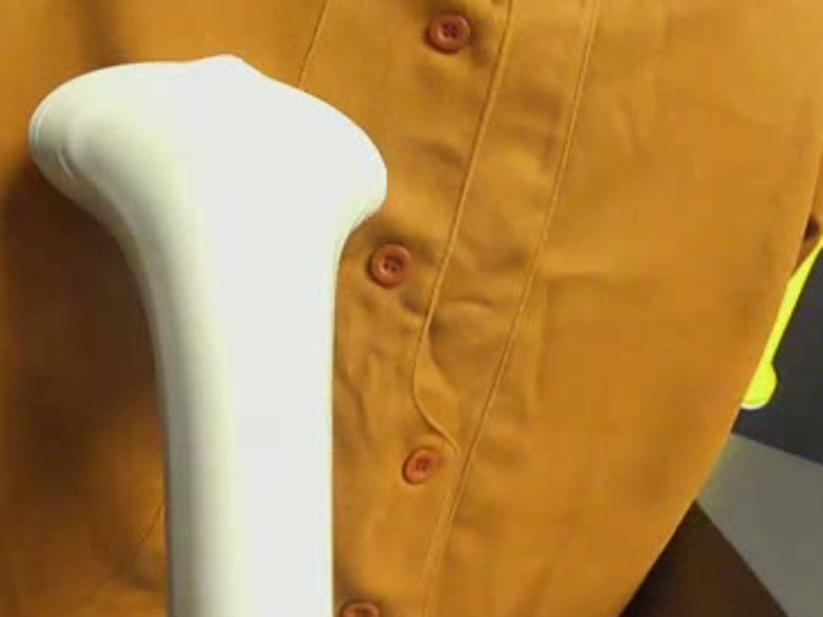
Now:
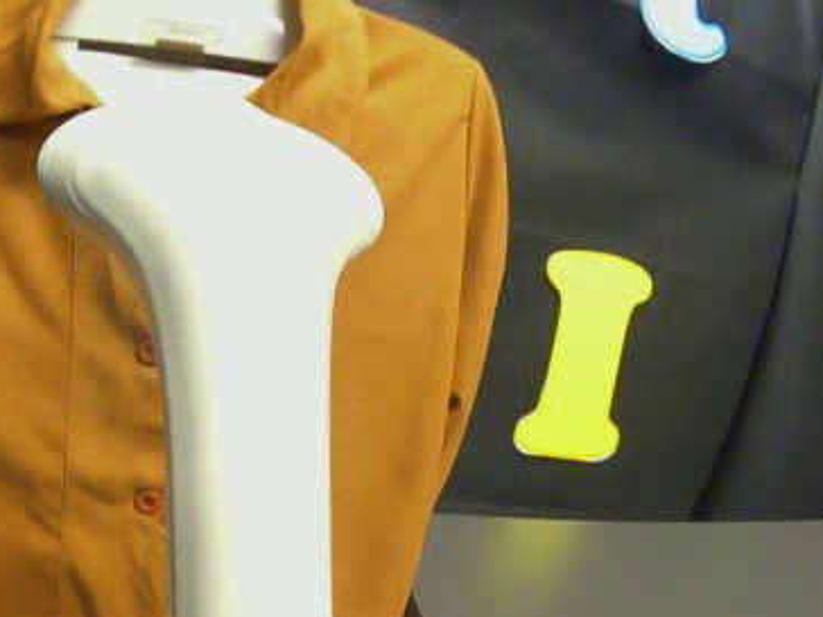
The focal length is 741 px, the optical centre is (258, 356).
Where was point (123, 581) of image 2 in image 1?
hidden
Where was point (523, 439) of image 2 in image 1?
hidden
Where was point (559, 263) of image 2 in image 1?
hidden
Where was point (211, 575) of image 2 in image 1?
moved
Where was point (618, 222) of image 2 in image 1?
out of view
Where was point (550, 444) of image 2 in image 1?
hidden
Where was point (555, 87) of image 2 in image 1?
out of view
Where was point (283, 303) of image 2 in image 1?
moved
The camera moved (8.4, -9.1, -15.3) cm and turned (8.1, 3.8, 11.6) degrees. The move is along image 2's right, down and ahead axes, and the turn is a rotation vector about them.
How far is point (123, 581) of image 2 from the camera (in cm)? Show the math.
Same point in image 1: hidden, so can't triangulate
Estimated depth ≈ 41.0 cm
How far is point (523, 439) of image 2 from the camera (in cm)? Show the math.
Same point in image 1: hidden, so can't triangulate
Estimated depth ≈ 92.2 cm
